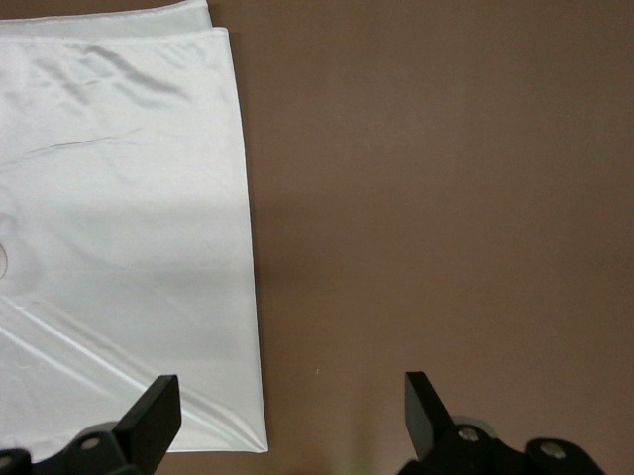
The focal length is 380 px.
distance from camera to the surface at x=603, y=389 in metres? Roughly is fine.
Roughly 0.64 m
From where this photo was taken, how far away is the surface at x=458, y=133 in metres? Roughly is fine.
Roughly 0.55 m
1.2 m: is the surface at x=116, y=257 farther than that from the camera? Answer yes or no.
No
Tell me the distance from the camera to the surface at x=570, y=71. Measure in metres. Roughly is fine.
Roughly 0.54 m
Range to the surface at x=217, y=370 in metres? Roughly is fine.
Roughly 0.64 m
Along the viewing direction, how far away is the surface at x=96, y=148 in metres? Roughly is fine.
Roughly 0.56 m
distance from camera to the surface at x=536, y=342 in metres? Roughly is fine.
Roughly 0.62 m
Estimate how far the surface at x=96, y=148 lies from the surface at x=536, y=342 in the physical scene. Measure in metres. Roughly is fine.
Roughly 0.75 m
